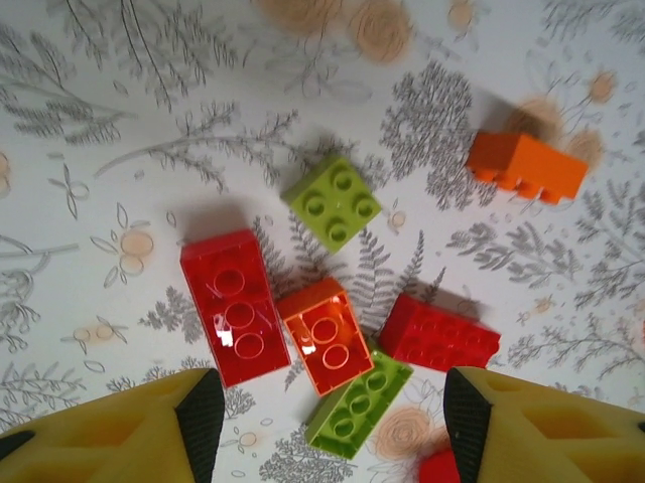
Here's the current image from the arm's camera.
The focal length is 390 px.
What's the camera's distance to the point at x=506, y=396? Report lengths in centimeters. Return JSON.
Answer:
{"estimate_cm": 7.2}
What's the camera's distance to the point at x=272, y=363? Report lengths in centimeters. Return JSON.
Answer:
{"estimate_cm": 17.9}
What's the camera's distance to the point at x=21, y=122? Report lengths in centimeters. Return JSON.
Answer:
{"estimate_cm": 14.5}
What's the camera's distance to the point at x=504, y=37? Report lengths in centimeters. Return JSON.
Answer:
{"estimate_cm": 19.7}
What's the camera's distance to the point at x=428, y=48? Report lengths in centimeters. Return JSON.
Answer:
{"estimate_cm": 18.7}
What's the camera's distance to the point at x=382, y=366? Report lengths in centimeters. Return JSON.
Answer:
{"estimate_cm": 21.7}
